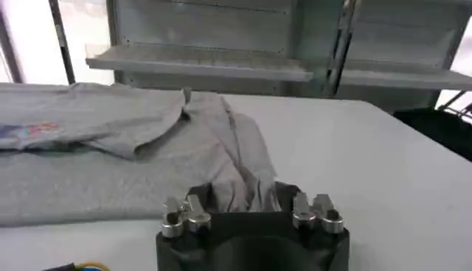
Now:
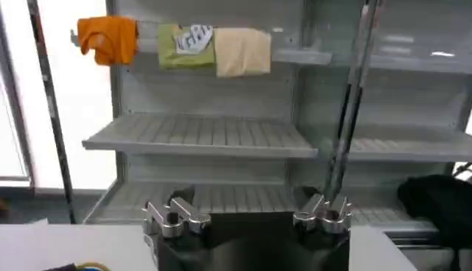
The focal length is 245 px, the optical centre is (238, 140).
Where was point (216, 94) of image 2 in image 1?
[214, 25]
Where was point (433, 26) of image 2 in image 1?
out of view
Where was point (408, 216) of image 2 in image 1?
hidden
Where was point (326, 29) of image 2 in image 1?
out of view
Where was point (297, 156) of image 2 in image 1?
[293, 79]
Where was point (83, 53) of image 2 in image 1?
out of view
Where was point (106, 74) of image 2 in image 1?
[99, 4]
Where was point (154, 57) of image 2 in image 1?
out of view
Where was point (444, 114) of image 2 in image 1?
[432, 52]
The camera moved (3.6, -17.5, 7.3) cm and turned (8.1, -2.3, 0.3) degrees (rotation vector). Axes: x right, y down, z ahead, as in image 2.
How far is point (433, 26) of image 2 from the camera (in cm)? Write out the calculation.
In image 1: out of view, so can't triangulate
Depth by eye ≈ 122.1 cm
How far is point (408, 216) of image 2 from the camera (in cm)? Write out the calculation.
In image 1: hidden, so can't triangulate
Depth by eye ≈ 117.2 cm
